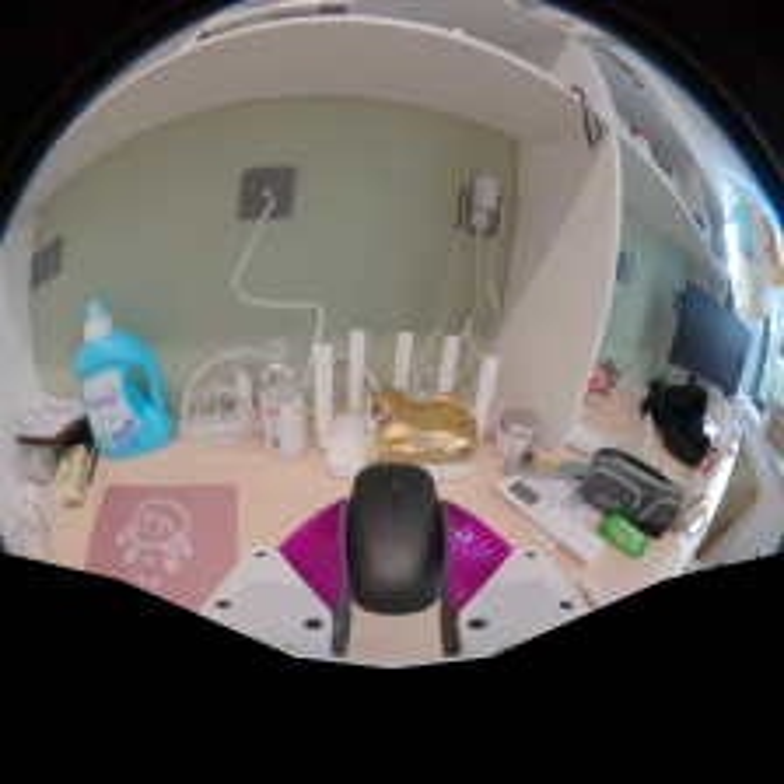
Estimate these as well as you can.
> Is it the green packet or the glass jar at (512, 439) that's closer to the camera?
The green packet
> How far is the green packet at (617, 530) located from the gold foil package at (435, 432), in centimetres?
32.8 cm
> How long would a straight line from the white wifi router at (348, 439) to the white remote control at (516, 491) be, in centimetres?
26.8 cm
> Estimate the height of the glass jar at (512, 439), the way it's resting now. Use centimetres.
7.3 cm
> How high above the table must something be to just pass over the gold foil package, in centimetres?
11.8 cm
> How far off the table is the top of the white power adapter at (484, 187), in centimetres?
46.9 cm
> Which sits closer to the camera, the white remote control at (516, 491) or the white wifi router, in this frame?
The white remote control
